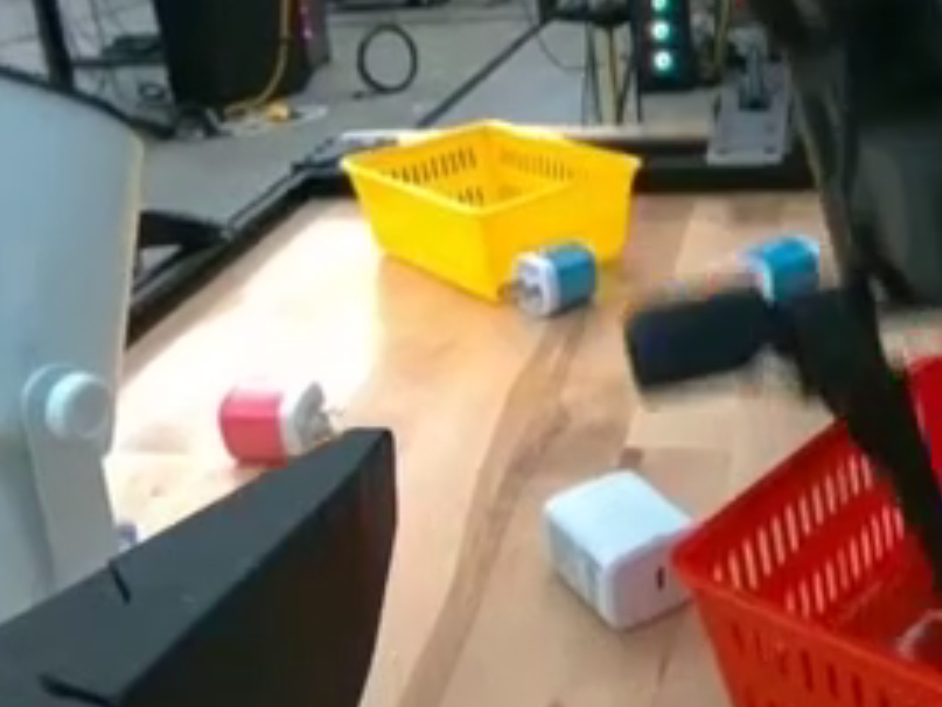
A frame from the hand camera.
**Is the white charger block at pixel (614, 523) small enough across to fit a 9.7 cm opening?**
Yep.

